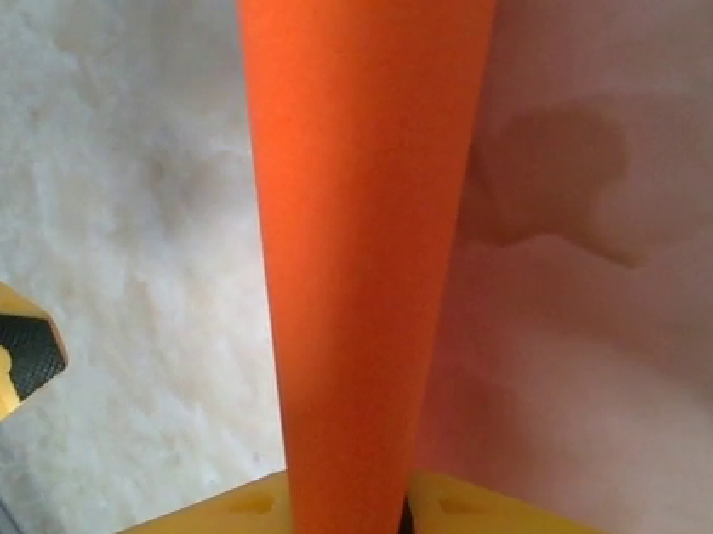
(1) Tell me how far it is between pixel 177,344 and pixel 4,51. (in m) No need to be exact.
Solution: roughly 0.20 m
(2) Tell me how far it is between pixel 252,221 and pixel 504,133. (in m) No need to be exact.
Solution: roughly 0.09 m
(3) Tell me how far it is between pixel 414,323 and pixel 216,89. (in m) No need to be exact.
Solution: roughly 0.15 m
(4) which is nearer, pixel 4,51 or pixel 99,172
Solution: pixel 99,172
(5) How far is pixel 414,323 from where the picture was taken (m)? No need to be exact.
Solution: roughly 0.06 m
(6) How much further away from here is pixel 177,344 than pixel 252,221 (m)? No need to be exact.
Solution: roughly 0.05 m
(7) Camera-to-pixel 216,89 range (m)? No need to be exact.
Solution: roughly 0.20 m
